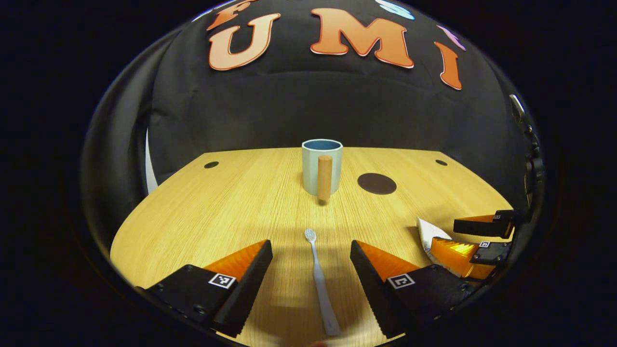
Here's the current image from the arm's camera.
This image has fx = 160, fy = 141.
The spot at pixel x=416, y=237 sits 0.181 meters from the camera.
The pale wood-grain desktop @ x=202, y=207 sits 0.266 meters from the camera.
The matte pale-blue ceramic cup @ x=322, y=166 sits 0.231 meters from the camera.
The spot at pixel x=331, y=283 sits 0.139 meters from the camera.
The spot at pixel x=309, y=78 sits 0.359 meters from the camera.
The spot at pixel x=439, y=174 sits 0.342 meters from the camera.
